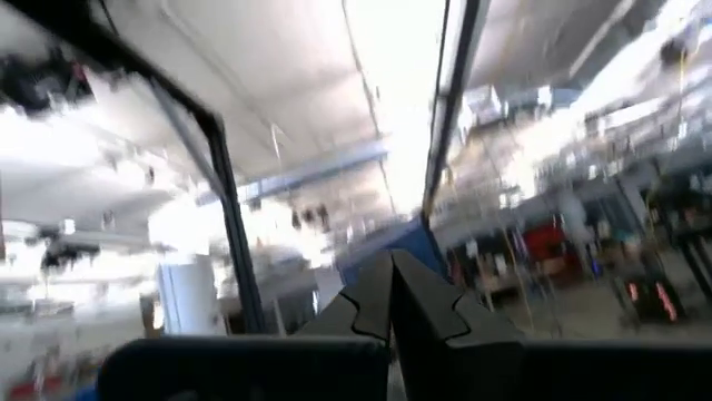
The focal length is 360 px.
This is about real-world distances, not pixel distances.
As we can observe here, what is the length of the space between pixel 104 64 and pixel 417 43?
8.018 feet

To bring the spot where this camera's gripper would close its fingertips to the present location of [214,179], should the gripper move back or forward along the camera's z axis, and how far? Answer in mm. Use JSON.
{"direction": "forward", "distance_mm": 805}

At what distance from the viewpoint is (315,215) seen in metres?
4.889

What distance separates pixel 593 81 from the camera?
385.7 cm

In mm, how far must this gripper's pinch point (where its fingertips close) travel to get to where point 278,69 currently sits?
2768

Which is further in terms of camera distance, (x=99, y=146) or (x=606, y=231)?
(x=606, y=231)

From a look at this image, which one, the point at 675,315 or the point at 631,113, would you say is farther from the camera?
the point at 631,113

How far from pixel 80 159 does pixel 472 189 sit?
4516 millimetres

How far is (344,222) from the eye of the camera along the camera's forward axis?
5213 mm

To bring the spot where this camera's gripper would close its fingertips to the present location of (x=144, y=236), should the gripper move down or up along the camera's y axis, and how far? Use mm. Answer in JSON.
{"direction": "down", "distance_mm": 384}

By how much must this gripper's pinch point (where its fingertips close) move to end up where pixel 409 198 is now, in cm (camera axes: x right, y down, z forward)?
(74.4, -4.6, 492.4)

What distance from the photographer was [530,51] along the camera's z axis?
326.7 centimetres

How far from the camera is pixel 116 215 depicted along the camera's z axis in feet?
12.066

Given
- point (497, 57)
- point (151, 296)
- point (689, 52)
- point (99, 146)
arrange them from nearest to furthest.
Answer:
point (99, 146)
point (497, 57)
point (689, 52)
point (151, 296)

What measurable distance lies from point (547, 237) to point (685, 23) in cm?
285.1

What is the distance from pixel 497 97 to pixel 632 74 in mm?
1513

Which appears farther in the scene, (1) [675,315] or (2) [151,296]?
(2) [151,296]

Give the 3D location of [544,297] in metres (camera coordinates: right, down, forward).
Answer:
(2.607, 1.341, 4.941)

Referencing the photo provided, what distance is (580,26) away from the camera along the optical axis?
312.2 cm

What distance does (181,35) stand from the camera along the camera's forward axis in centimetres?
217.5

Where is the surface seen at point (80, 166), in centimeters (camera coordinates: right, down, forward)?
(-224.4, -27.9, 290.6)

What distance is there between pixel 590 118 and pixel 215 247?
15.983 ft

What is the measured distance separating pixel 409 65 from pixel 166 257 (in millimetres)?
3383

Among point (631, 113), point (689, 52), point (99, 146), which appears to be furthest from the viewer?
point (631, 113)

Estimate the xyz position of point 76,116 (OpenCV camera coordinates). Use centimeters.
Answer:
(-193.7, -58.3, 246.8)

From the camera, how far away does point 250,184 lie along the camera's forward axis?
392.3 centimetres

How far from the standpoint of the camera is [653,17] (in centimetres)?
319.2
